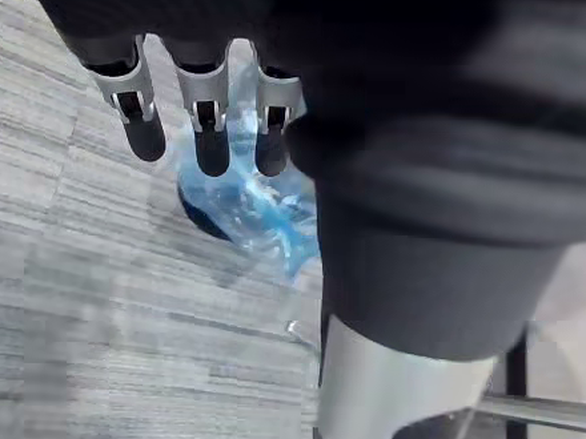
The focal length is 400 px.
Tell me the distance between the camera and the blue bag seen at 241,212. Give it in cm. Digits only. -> 42.0
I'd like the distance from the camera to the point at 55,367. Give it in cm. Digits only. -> 52.4
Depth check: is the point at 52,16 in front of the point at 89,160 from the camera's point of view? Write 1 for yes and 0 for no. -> 1
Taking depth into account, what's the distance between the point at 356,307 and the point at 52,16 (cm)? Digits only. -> 8.5
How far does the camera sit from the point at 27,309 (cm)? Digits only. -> 51.6
